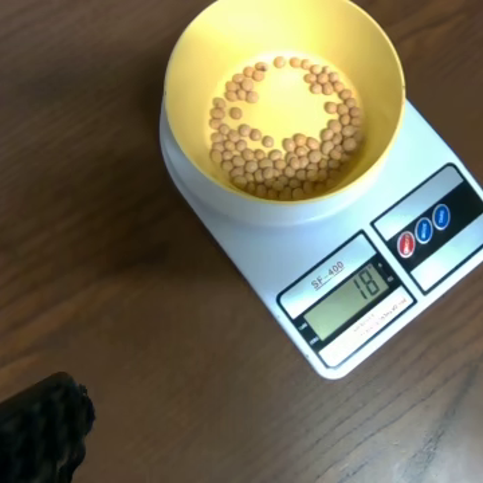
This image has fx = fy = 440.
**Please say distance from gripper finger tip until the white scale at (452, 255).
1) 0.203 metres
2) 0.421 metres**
1

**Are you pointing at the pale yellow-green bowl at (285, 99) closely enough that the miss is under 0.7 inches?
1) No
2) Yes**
1

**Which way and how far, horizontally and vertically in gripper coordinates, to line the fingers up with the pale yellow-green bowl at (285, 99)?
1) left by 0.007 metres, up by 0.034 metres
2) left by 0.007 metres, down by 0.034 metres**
1

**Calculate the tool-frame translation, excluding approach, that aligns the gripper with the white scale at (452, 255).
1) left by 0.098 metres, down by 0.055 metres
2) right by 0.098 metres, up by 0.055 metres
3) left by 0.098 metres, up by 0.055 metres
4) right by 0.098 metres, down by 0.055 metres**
4

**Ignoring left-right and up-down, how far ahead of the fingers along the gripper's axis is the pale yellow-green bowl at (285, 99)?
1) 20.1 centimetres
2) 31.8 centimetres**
1

